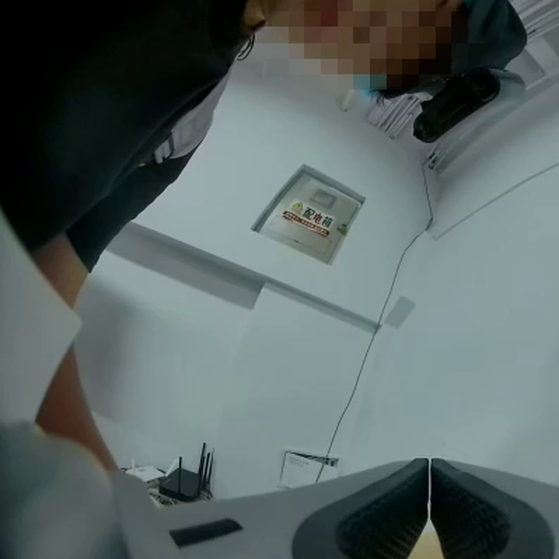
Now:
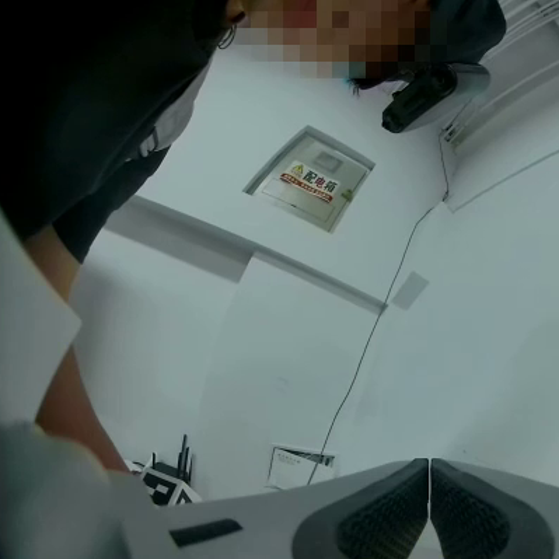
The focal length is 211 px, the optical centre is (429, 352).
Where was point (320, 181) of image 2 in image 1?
[317, 217]
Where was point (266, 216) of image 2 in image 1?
[273, 251]
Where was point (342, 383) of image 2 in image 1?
[343, 394]
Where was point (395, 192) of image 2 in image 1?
[384, 223]
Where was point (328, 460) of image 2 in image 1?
[333, 462]
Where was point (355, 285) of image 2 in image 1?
[352, 309]
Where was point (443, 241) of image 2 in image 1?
[427, 266]
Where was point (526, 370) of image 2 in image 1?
[486, 376]
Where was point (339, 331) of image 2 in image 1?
[340, 349]
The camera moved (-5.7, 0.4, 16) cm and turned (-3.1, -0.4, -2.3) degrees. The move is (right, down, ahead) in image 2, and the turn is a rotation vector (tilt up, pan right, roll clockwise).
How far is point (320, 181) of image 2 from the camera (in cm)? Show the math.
In image 1: (317, 217)
Lens distortion: too large to triangulate
Estimated depth ≈ 84.9 cm
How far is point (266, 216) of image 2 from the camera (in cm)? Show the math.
In image 1: (273, 251)
Lens distortion: too large to triangulate
Estimated depth ≈ 70.5 cm
